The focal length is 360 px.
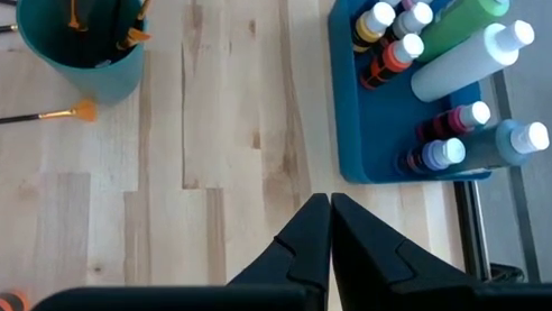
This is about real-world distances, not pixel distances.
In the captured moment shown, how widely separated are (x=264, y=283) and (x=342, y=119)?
0.387 meters

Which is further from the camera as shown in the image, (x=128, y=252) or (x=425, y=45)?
(x=425, y=45)

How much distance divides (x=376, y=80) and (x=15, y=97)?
0.392 m

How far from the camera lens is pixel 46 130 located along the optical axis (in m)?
0.372

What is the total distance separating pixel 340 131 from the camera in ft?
1.449

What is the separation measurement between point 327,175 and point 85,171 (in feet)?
0.852

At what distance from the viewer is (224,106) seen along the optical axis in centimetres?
42.5

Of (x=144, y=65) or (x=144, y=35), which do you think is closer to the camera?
(x=144, y=35)

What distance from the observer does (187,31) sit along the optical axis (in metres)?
0.430

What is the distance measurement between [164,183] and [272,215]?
121 millimetres

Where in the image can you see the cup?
(84, 38)

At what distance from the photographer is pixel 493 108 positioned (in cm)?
165.5

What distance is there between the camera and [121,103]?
39.6 centimetres

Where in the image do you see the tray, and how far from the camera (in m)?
(356,119), 0.393 m

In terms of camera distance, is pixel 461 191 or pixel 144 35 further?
pixel 461 191

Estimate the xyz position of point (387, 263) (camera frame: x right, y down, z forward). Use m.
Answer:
(0.020, 0.019, 0.063)

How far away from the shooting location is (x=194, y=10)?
1.432 ft

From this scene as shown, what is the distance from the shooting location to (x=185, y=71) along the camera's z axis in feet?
1.380

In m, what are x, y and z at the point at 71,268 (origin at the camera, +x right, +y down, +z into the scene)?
(-0.191, 0.106, 0.356)
